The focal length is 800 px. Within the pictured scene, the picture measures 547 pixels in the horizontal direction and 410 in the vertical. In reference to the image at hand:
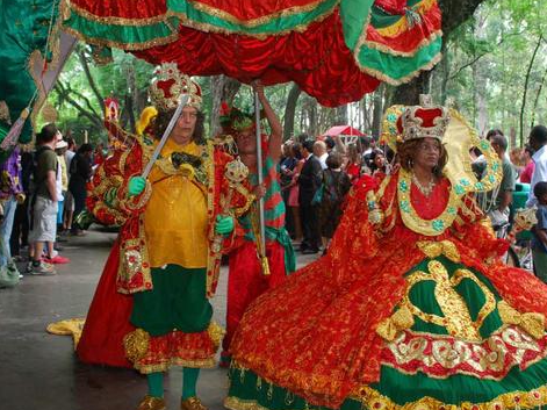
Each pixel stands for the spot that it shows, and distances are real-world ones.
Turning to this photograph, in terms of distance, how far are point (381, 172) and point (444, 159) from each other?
45 cm

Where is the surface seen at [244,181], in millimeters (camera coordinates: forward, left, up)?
(5282, 192, 155)

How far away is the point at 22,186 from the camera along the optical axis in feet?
36.8

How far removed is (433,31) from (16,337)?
4475 mm

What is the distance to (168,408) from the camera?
17.4 feet

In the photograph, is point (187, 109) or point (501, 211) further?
point (501, 211)

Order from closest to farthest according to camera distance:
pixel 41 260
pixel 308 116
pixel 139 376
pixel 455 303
pixel 455 303
pixel 139 376
pixel 41 260
pixel 308 116

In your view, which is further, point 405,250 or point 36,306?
point 36,306

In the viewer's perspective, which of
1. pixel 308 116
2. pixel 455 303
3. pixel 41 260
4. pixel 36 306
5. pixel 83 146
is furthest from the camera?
pixel 308 116

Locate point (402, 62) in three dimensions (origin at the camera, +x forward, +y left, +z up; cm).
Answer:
(534, -87, 97)

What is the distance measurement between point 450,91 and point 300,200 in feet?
70.3

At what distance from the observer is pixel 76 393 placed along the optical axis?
5566 millimetres

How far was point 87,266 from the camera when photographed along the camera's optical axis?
11.9m

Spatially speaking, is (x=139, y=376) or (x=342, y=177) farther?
(x=342, y=177)

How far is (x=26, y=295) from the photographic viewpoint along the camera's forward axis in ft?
30.5

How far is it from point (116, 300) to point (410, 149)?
2556 mm

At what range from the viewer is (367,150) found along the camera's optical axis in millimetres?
14882

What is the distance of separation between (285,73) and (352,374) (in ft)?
9.81

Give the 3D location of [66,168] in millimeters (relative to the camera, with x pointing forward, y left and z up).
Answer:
(14793, 3819, 668)

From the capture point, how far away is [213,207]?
506 centimetres

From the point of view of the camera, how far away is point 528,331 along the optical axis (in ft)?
14.8

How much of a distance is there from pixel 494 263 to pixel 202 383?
7.49 ft

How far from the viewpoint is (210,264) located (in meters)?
5.03
